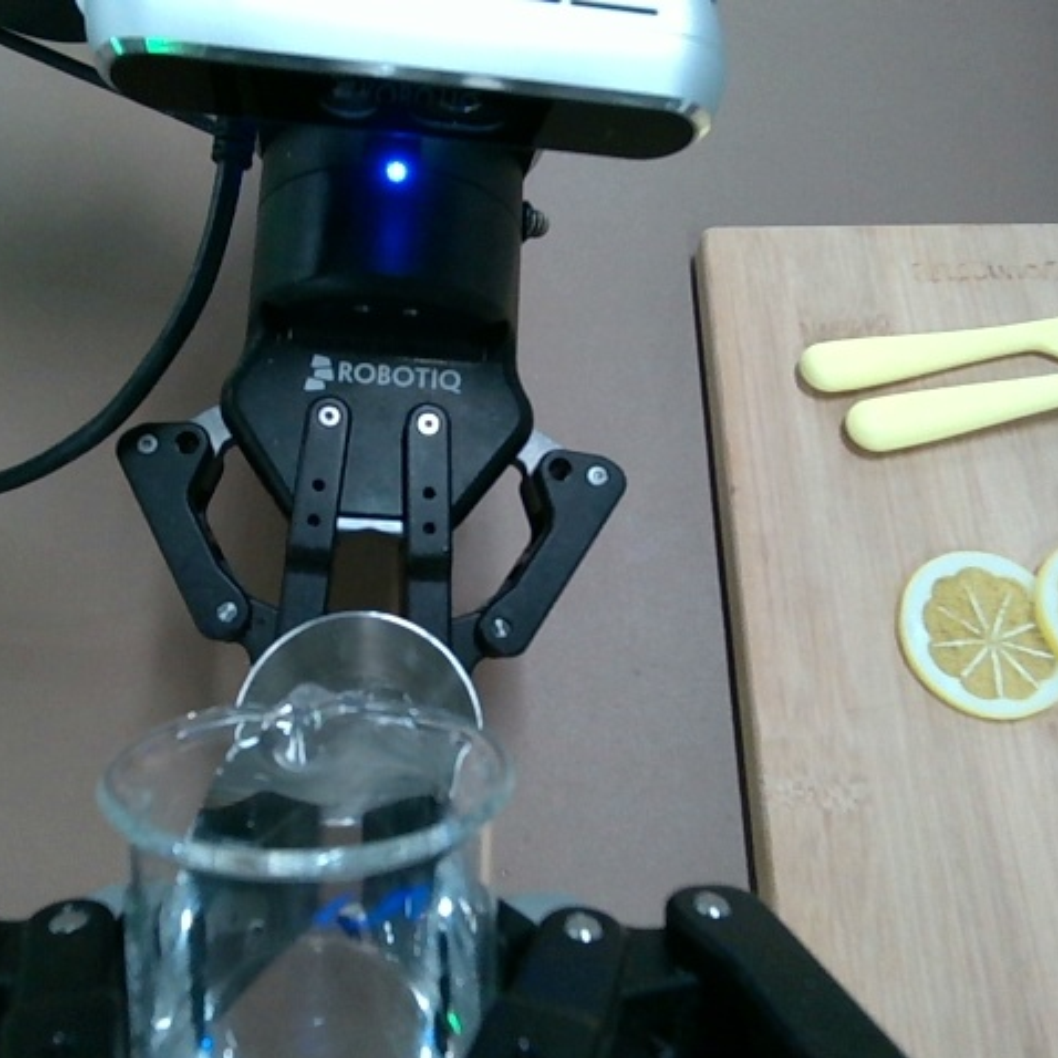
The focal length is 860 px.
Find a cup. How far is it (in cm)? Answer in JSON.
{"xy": [313, 913], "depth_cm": 10.3}
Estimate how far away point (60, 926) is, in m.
0.108
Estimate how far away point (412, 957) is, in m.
0.101
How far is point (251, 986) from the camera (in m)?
0.097
